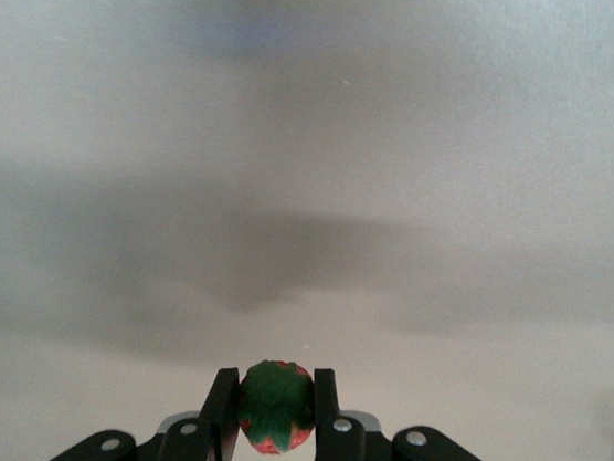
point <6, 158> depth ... 223mm
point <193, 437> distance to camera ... 111mm
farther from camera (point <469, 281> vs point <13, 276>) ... point <13, 276>
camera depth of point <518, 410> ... 244mm
